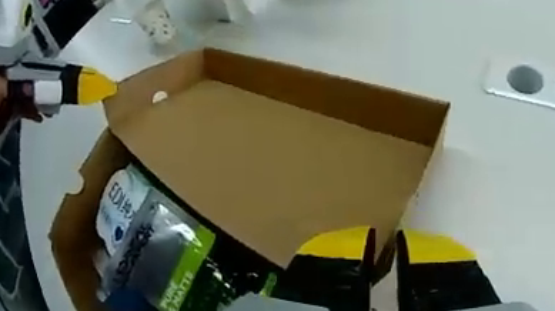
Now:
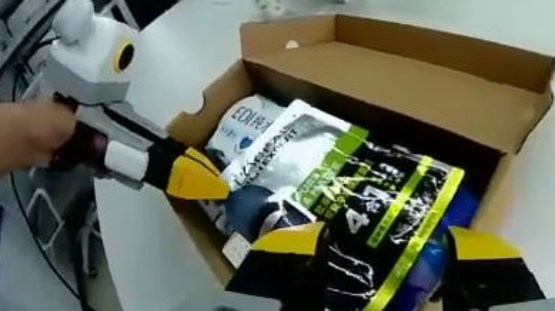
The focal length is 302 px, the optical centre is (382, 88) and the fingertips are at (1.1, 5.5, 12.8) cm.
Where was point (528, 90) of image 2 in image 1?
[416, 143]
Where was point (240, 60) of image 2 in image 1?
[107, 129]
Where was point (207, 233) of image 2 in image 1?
out of view
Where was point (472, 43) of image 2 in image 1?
[351, 88]
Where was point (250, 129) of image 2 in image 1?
[121, 216]
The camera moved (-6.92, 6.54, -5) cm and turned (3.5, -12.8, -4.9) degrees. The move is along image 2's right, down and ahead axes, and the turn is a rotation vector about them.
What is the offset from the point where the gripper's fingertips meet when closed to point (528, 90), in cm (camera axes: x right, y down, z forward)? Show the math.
Same point in image 1: (416, 143)
Lens distortion: large, but it mostly cancels out here
Without the rotation = (416, 143) rotated by (-3.5, 12.8, 4.9) degrees = (482, 172)
Parallax in y = 172 - 90 = 82 px
Pixels from centre = 172 - 88 = 84 px
Depth = (focal length · move down - pixels from centre · move ahead) / parallax = (302 · 6.54 - 84 · (-5)) / 82 = (1975.08 - (-420)) / 82 = 2395.08 / 82 = 29.2 cm
Right of the camera ≈ 15.3 cm
Down from the camera ≈ 0.2 cm
From the fingertips = (right, down, depth) - fingertips = (15.3, 0.2, 29.2) - (1.1, 5.5, 12.8) = (14.2, -5.3, 16.4) cm
Between the fingers? no
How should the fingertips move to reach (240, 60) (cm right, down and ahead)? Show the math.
Same point in image 1: (107, 129)
Lens distortion: too large to triangulate
Depth by eye ≈ 31.3 cm
Right of the camera ≈ -16.1 cm
Down from the camera ≈ -3.1 cm
From the fingertips = (right, down, depth) - fingertips = (-16.1, -3.1, 31.3) - (1.1, 5.5, 12.8) = (-17.2, -8.6, 18.5) cm
Between the fingers? no
